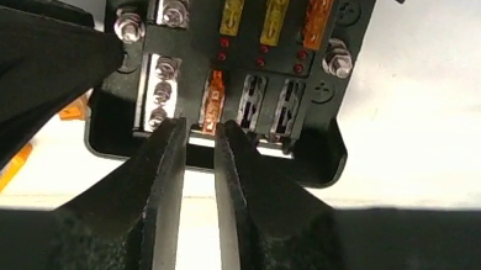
Could you estimate how far the black fuse box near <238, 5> is from the fingertips of the gripper, in cm? A rough figure will do.
That's about 4 cm.
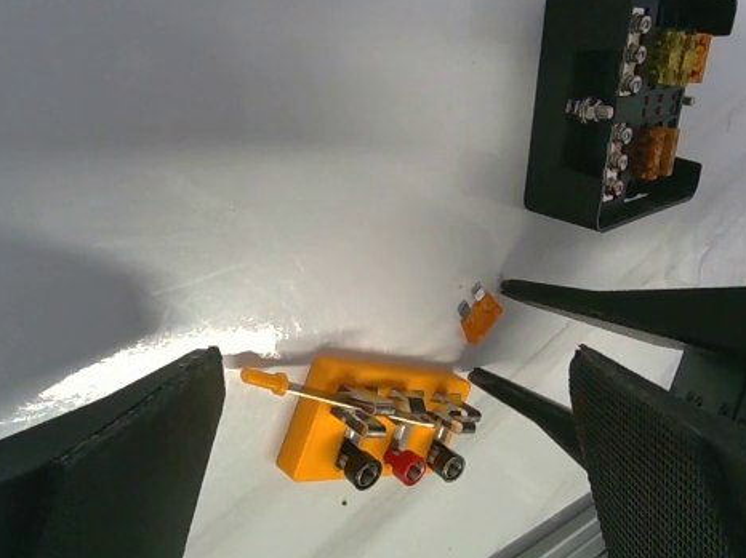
Could you estimate how far the black fuse box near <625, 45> is from the fingertips of the gripper, in cm? A rough figure will do.
That's about 14 cm.
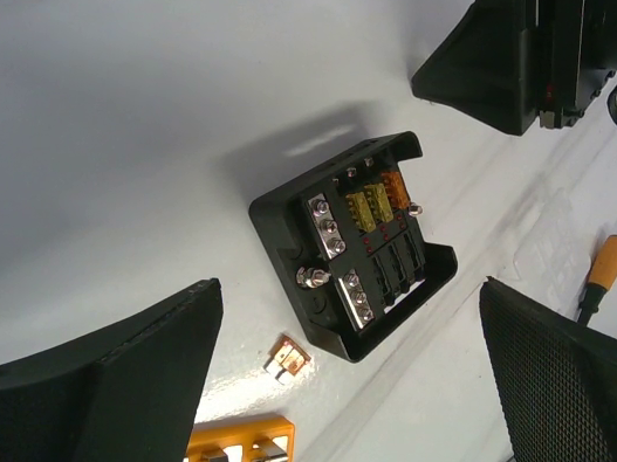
Could you estimate how far the yellow fuse near <375, 192> is from the fingertips of the gripper, in cm? A rough figure will do.
That's about 8 cm.
